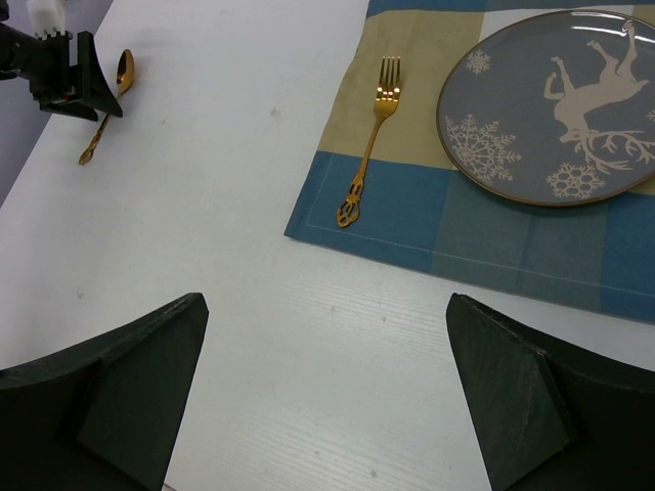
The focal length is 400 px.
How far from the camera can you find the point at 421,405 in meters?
0.342

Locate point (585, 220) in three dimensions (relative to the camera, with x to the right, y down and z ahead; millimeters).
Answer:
(224, -20, 342)

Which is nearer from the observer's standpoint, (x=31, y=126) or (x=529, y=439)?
(x=529, y=439)

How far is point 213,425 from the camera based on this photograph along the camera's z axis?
40.5 cm

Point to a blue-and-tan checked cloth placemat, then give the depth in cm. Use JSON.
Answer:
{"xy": [461, 246], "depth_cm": 37.4}

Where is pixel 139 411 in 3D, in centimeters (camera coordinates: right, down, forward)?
(-4.5, 4.1, 9.7)

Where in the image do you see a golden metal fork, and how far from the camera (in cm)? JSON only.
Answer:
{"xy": [374, 133], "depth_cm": 44.8}

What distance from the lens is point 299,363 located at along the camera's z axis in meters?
0.393

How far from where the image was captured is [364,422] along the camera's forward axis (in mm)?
353

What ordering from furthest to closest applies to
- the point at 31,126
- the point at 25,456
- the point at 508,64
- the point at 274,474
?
the point at 31,126 → the point at 508,64 → the point at 274,474 → the point at 25,456

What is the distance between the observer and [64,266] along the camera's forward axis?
56.9cm

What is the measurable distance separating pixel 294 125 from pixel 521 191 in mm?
275

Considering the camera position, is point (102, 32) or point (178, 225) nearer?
point (178, 225)

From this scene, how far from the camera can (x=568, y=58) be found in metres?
0.389

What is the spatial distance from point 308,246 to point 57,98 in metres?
0.428

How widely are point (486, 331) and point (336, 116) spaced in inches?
16.01

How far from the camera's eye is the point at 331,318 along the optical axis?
39.7cm

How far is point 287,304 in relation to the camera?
420mm

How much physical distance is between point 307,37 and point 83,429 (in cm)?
56.5
